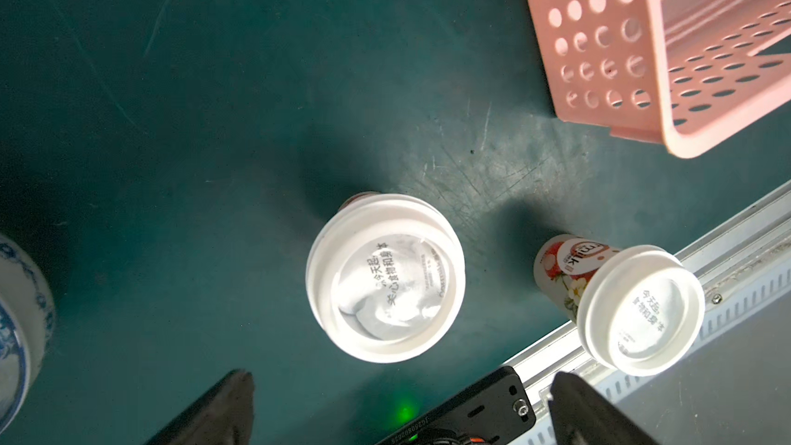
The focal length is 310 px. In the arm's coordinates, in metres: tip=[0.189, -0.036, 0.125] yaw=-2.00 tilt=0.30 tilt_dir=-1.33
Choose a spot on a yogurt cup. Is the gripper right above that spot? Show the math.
Yogurt cup: pixel (628, 294)
Spot straight below the gripper: (380, 314)
Error right in the image ≈ 0.130 m
Error up in the image ≈ -0.007 m, after correcting for the viewing angle (in raw pixels, the point is above the landing spot)
Image right, in the arm's axes = (cos(yaw), sin(yaw)) = (cos(-2.00), sin(-2.00)) = (-0.416, -0.909)
Image up, in the arm's axes = (-sin(yaw), cos(yaw)) = (0.909, -0.416)
Move = error right × image right + error up × image up = 0.130 × (-0.416, -0.909) + (-0.007) × (0.909, -0.416) = (-0.060, -0.115) m
Target = tip + move = (0.189, -0.036) + (-0.060, -0.115) = (0.129, -0.151) m
Length of the move = √((-0.060)² + (-0.115)²) = 0.130 m
Lined up (within 0.02 m)? 0.130 ≥ 0.02, so no
